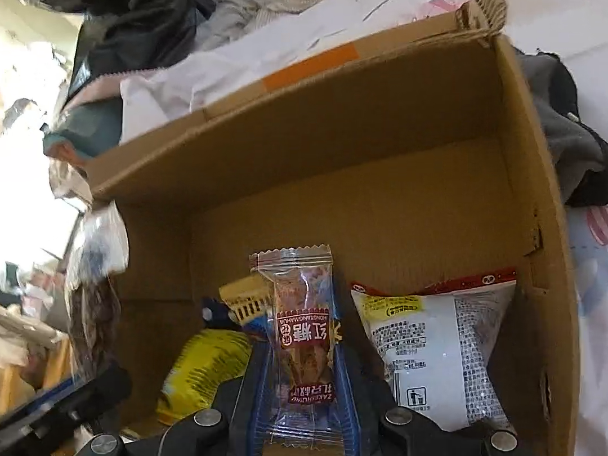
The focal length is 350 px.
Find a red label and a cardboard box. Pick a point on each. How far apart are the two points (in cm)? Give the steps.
Red label: pixel (299, 327), depth ~ 12.1 cm
Cardboard box: pixel (399, 147), depth ~ 20.3 cm
Difference across the image ~ 11.3 cm
Depth difference = 20.3 - 12.1 = 8.2 cm
Total distance = sqrt(difference across the image**2 + depth difference**2) = sqrt(11.3**2 + 8.2**2) = 14.0 cm
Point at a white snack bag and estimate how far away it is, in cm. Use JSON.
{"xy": [434, 340], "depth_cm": 14.6}
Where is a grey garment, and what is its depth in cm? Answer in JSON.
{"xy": [575, 149], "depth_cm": 15.2}
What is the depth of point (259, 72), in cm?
48.4
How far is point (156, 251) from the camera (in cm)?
27.9
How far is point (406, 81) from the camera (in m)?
0.133
